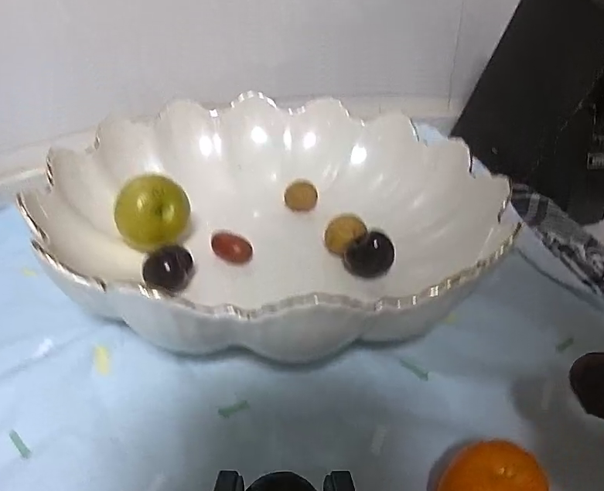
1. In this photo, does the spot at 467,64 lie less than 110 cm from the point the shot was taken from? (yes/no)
Yes.
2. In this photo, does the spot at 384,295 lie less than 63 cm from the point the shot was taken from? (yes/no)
Yes.
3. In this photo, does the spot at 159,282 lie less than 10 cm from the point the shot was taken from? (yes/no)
No.
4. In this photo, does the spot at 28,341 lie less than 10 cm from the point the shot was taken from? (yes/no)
No.
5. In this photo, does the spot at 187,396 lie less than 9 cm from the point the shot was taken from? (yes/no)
No.
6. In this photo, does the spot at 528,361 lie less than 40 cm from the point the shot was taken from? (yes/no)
Yes.
